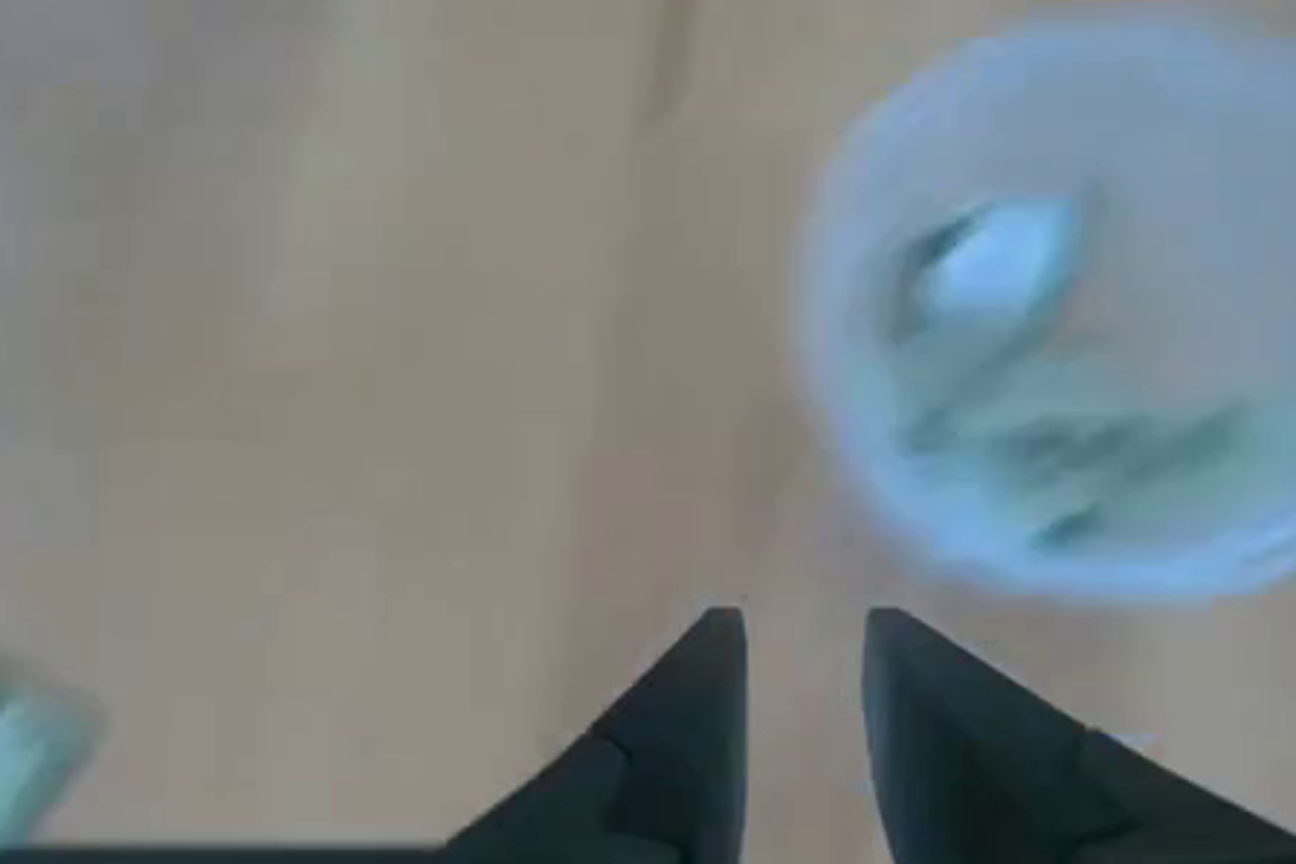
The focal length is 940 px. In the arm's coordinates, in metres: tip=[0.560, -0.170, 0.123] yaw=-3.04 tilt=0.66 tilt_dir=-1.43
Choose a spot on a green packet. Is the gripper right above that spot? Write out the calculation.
Green packet: pixel (1, 743)
Spot straight below the gripper: (761, 735)
Offset right in the image ≈ -0.194 m
Offset up in the image ≈ -0.002 m
Image right, in the arm's axes = (cos(yaw), sin(yaw)) = (cos(-3.04), sin(-3.04)) = (-0.995, -0.101)
Image up, in the arm's axes = (-sin(yaw), cos(yaw)) = (0.101, -0.995)
Move = offset right × image right + offset up × image up = -0.194 × (-0.995, -0.101) + (-0.002) × (0.101, -0.995) = (0.193, 0.022) m
Target = tip + move = (0.560, -0.170) + (0.193, 0.022) = (0.753, -0.148) m
Length of the move = √(0.193² + 0.022²) = 0.194 m
Lined up (within 0.02 m)? 0.194 ≥ 0.02, so no
